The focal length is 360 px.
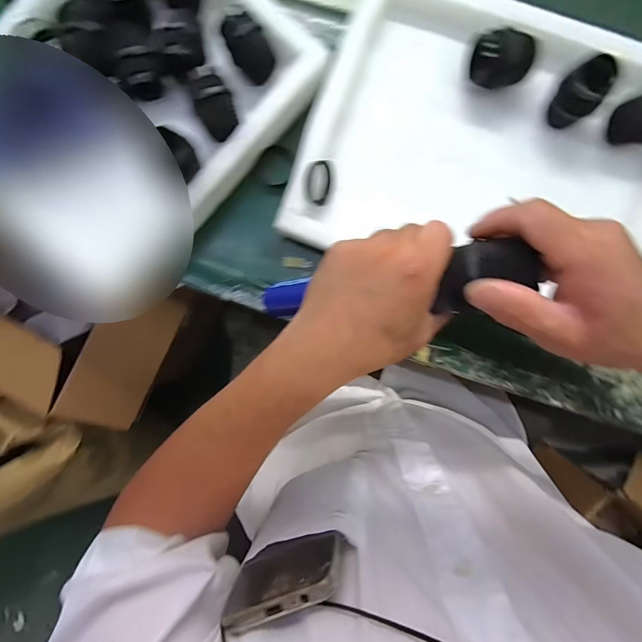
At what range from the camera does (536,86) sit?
0.359m

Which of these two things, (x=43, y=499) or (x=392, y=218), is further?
(x=43, y=499)

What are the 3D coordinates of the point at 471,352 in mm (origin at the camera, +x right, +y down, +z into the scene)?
(165, 35, 392)

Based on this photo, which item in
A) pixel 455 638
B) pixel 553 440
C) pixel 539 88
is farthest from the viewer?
pixel 553 440

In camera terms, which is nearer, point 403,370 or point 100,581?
point 100,581

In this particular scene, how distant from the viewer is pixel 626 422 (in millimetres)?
376

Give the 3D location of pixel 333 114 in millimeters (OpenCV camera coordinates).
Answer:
(13, -216, 372)

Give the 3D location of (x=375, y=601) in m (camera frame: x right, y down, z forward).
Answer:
(0.031, 0.160, 0.204)

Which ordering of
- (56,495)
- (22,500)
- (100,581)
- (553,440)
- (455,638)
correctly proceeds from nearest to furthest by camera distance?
(455,638), (100,581), (22,500), (56,495), (553,440)

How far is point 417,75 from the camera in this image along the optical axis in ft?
1.248

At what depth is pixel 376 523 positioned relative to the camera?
0.847ft

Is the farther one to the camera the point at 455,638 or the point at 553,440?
the point at 553,440

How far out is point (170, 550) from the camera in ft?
0.773

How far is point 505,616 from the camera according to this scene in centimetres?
18.5

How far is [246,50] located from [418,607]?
482 mm

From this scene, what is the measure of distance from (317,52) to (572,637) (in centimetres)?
49.3

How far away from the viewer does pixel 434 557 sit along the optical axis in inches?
9.00

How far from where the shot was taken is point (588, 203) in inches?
14.42

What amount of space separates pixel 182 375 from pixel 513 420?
0.582m

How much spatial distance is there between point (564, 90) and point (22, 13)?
1.843ft

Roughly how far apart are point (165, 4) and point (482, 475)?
0.552 metres

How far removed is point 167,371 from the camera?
68.5cm

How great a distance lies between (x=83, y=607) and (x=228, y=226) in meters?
0.341
